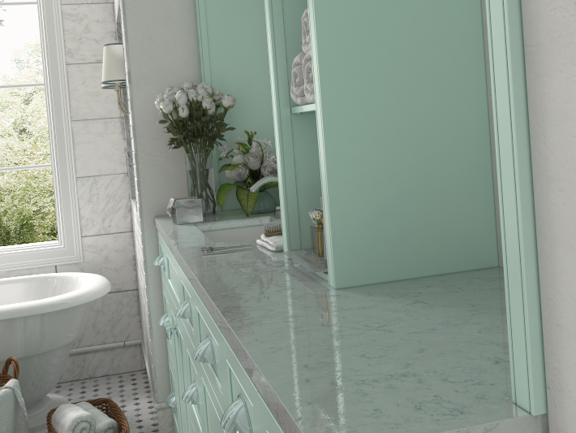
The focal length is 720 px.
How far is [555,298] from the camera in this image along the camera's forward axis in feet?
2.98

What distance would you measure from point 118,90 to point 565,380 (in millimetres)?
3335

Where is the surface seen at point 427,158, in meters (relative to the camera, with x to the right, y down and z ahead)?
(0.34, -0.14, 1.77)

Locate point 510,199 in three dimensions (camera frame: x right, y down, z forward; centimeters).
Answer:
(29, -2, 94)

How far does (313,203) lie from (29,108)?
316 inches

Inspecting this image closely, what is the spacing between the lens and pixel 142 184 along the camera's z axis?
11.7ft

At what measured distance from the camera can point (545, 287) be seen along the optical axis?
3.04 ft

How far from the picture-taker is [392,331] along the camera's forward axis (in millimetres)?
1370

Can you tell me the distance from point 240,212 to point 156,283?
0.57 m

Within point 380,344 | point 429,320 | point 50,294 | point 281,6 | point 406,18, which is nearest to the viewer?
point 380,344

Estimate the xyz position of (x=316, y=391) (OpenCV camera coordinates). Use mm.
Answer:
(43, 260, 1105)

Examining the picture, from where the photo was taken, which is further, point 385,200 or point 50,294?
point 50,294

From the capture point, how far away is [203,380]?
7.05 feet

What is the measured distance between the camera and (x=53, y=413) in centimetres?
343

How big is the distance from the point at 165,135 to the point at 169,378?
120 centimetres

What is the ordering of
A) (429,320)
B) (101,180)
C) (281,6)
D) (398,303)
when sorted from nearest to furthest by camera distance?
(429,320) < (398,303) < (281,6) < (101,180)

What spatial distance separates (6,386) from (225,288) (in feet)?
6.09

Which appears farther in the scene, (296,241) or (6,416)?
(6,416)

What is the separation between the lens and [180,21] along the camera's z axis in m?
3.53

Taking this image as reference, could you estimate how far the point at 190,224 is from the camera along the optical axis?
10.4 feet

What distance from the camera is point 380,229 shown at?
176 cm

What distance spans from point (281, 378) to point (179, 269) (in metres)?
1.44

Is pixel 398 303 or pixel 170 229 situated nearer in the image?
pixel 398 303
